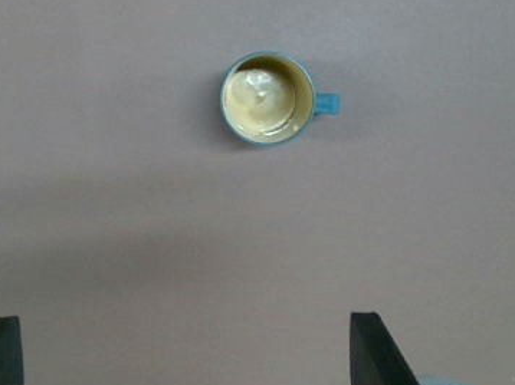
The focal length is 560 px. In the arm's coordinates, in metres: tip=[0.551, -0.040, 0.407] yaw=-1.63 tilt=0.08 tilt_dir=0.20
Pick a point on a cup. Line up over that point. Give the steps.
Cup: at (269, 98)
Where the gripper would land: (218, 166)
Error right in the image ~ 0.053 m
Error up in the image ~ 0.067 m
Image right, in the arm's axes = (cos(yaw), sin(yaw)) = (cos(-1.63), sin(-1.63)) = (-0.059, -0.998)
Image up, in the arm's axes = (-sin(yaw), cos(yaw)) = (0.998, -0.059)
Move = error right * image right + error up * image up = 0.053 * (-0.059, -0.998) + 0.067 * (0.998, -0.059) = (0.064, -0.057) m
Goal = tip + move = (0.551, -0.040) + (0.064, -0.057) = (0.615, -0.097) m
Distance to move = sqrt(0.064**2 + (-0.057)**2) = 0.086 m
Lined up already (within 0.02 m)? 0.086 >= 0.02, so no
